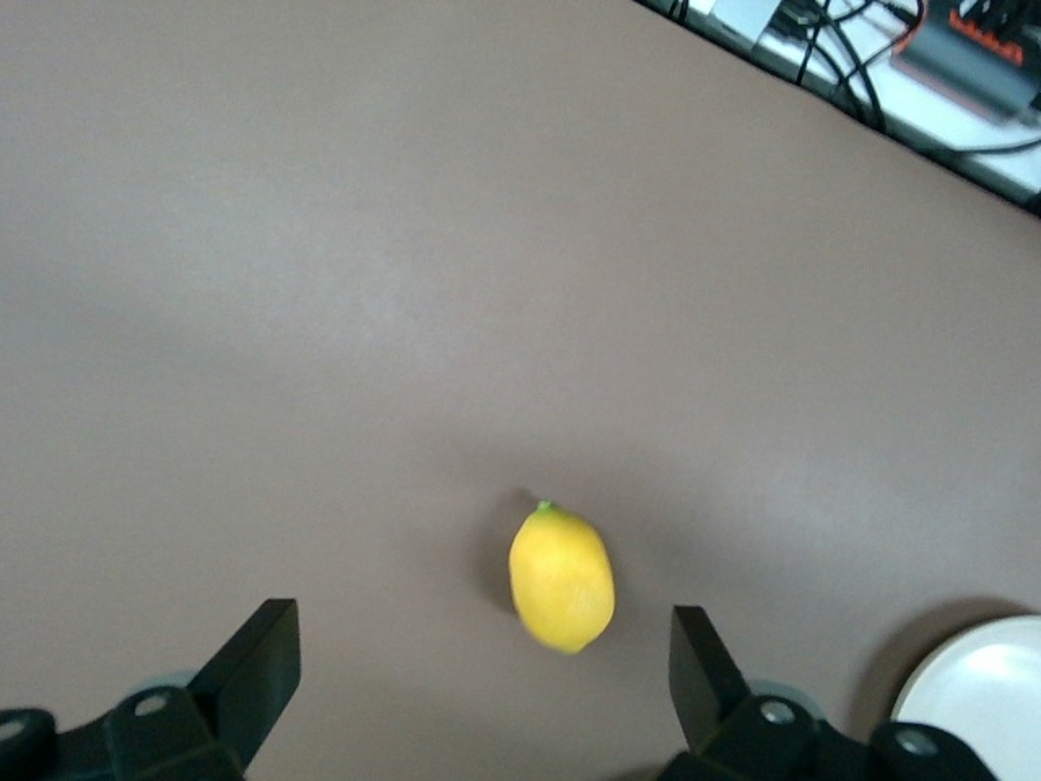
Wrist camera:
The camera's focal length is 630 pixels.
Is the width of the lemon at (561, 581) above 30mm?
Yes
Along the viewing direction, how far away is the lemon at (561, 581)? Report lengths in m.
0.372m, roughly.
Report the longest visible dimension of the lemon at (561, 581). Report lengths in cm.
Around 9.3cm, longest side.
